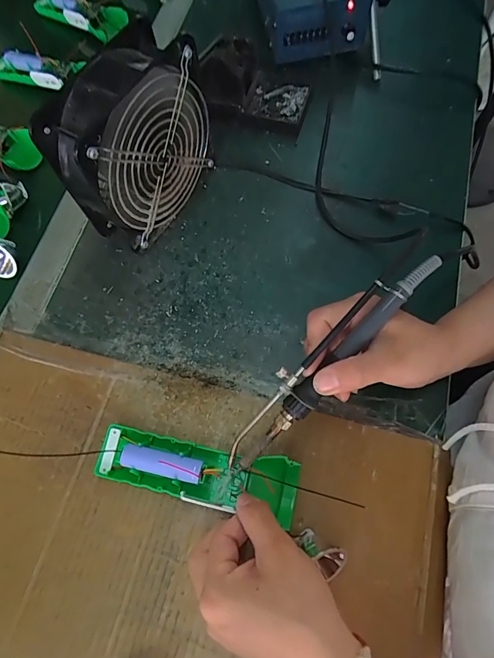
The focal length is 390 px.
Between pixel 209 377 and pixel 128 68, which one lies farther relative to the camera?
pixel 209 377

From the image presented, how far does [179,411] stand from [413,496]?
20.3cm

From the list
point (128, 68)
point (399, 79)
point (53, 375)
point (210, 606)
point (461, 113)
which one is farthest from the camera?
point (461, 113)

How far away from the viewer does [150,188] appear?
346 millimetres

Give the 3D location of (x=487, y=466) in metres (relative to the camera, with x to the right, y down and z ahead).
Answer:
(0.158, 0.090, 0.257)

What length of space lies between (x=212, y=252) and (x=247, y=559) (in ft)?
0.893

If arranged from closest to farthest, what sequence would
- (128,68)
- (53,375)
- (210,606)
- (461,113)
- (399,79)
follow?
(210,606)
(128,68)
(53,375)
(399,79)
(461,113)

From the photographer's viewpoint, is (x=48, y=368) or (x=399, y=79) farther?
(x=399, y=79)

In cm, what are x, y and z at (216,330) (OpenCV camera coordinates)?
(-2.9, 0.1, 37.2)

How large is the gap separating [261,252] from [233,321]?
0.259 ft

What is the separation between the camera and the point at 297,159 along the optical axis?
0.416m

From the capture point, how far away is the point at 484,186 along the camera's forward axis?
1.016 meters

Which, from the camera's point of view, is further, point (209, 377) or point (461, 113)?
point (461, 113)

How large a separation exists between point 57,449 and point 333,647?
0.832 feet

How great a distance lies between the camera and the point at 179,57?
28.7cm

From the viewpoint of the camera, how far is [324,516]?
0.298 metres

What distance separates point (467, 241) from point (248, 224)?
0.227 meters

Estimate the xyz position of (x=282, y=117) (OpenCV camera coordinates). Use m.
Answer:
(0.038, -0.224, 0.412)

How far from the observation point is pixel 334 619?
0.708 feet

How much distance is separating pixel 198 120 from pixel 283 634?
377 mm

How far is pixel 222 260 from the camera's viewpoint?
394 mm

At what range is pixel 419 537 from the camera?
0.299 metres

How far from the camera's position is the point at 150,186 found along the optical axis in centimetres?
34.6
